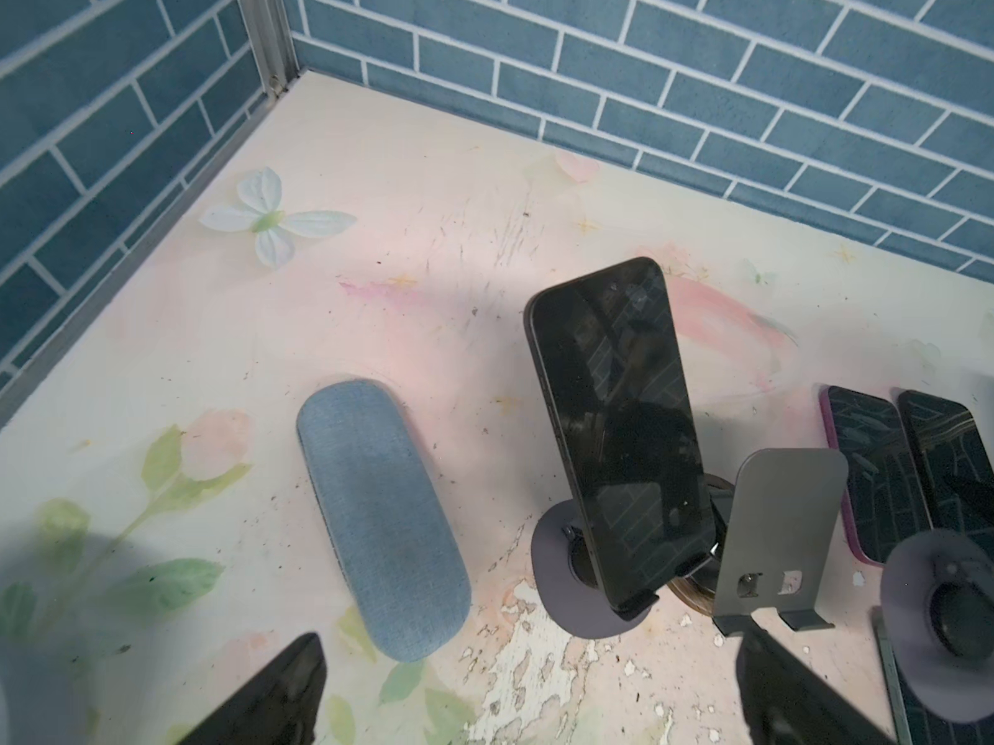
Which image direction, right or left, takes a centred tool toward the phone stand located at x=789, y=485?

Right.

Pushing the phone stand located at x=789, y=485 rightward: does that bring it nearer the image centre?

No.

